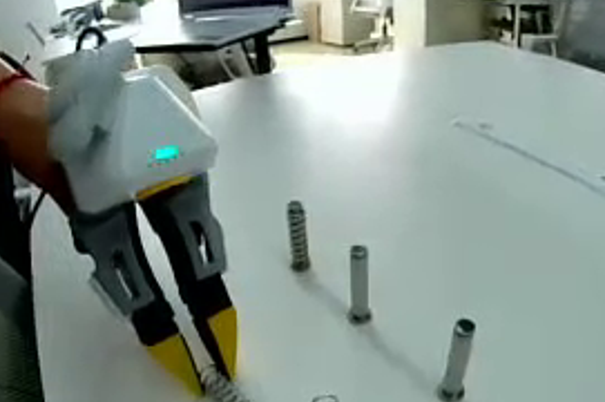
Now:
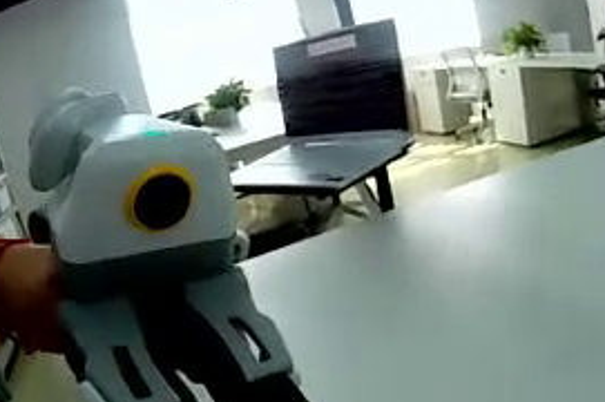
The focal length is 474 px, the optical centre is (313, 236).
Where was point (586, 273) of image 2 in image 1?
[428, 120]
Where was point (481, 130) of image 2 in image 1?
[380, 46]
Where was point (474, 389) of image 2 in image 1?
[308, 183]
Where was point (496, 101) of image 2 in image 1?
[398, 19]
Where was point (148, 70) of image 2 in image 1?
out of view
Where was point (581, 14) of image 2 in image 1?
out of view
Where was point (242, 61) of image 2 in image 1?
out of view
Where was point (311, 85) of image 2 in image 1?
out of view
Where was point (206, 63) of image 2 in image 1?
out of view
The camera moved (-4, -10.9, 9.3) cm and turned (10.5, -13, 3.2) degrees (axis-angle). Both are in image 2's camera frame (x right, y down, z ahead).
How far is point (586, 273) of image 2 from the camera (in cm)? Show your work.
Same point in image 1: (428, 120)
Lens distortion: too large to triangulate
Estimated depth ≈ 52.9 cm
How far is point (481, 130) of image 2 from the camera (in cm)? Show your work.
Same point in image 1: (380, 46)
Lens distortion: too large to triangulate
Estimated depth ≈ 424.2 cm
